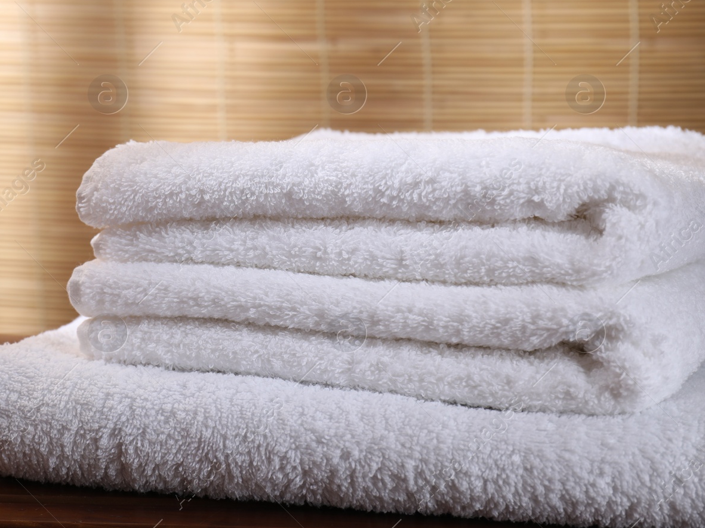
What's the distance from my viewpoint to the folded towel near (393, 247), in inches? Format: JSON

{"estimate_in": 19.9}

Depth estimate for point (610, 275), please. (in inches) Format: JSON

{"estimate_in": 18.7}

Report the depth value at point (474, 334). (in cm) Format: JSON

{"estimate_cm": 49.2}

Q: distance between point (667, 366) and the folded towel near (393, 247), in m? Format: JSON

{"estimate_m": 0.121}

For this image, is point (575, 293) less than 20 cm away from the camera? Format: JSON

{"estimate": false}

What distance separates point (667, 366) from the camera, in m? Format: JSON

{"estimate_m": 0.479}

